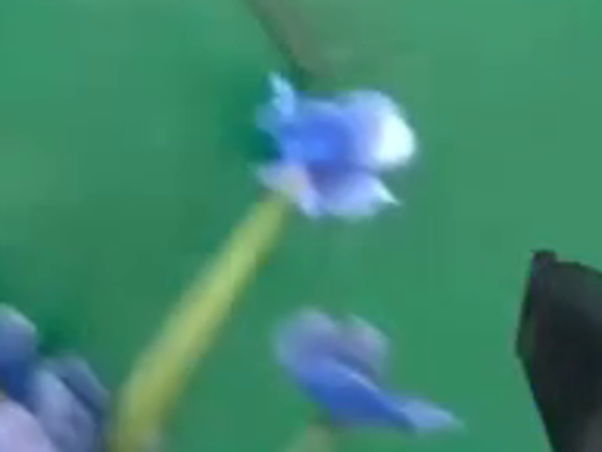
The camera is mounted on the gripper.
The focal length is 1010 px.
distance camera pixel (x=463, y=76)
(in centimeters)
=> 22.0 cm.
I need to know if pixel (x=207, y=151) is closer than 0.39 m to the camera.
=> Yes.
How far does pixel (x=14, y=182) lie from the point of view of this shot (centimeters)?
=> 19.4 cm.
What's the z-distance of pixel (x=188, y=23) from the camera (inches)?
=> 7.7 in.
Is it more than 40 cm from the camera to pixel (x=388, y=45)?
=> No.
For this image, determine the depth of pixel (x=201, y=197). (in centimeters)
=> 20.8 cm.
